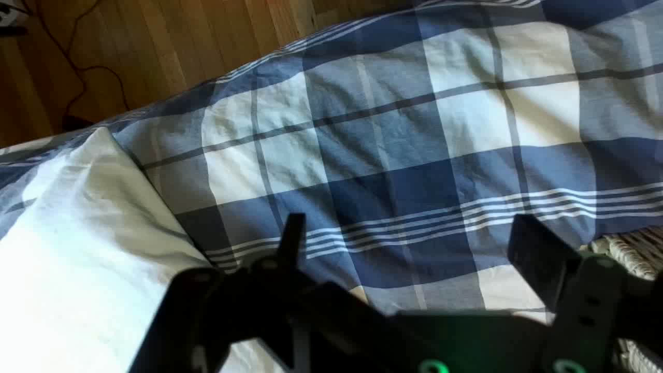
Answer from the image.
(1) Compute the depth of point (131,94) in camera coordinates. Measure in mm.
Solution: around 1247 mm
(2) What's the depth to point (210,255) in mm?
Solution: around 528 mm
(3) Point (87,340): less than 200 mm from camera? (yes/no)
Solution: no
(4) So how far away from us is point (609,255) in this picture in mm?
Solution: around 467 mm
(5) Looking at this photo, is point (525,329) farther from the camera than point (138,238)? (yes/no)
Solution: no
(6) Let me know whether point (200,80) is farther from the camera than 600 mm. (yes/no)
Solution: yes
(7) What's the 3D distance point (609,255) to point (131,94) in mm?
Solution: around 1328 mm
